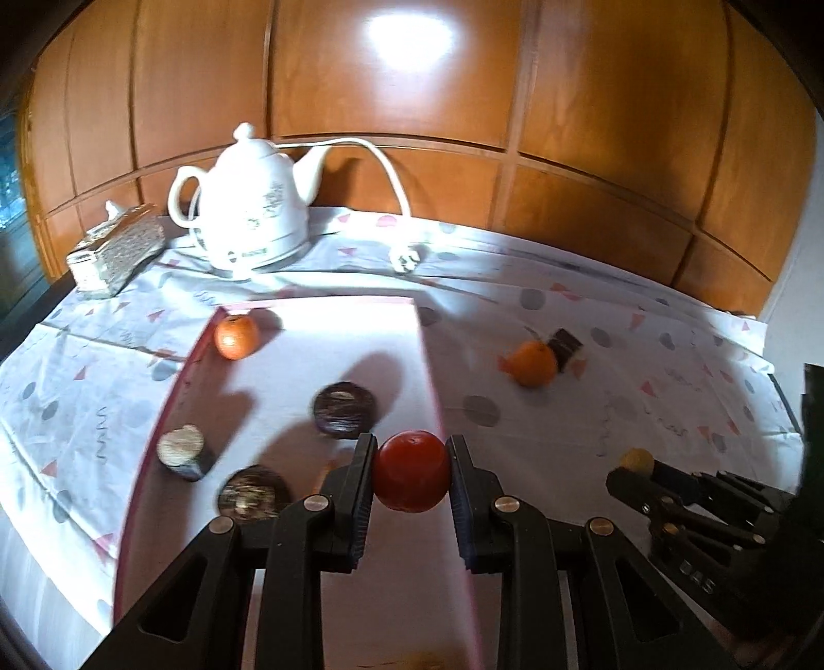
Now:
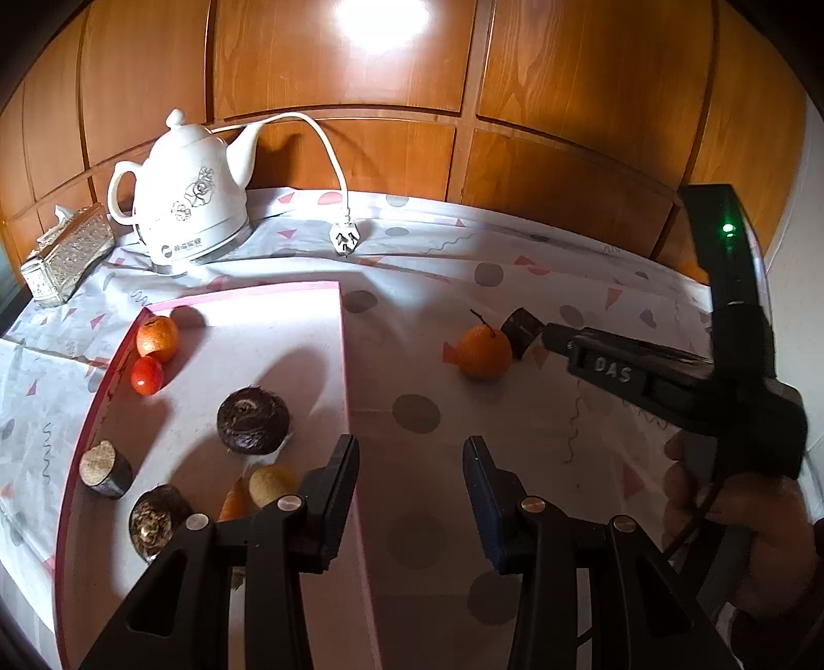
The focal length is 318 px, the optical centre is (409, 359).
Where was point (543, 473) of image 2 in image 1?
[583, 463]
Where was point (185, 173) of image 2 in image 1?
[256, 185]
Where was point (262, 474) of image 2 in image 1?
hidden
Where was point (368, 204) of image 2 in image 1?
[423, 230]
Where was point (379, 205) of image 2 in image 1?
[431, 230]
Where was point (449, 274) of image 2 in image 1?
[498, 297]
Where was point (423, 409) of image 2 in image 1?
[486, 408]
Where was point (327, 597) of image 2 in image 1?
[413, 561]
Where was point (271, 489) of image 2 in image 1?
hidden
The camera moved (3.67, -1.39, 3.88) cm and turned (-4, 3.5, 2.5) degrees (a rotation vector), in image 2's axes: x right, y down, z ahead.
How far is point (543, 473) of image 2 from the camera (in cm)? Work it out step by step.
Match in image 1: (583, 463)
Lens distortion: too large to triangulate
Depth ≈ 17.9 cm
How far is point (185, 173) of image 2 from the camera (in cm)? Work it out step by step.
Match in image 1: (256, 185)
Lens distortion: too large to triangulate
Depth ≈ 23.2 cm
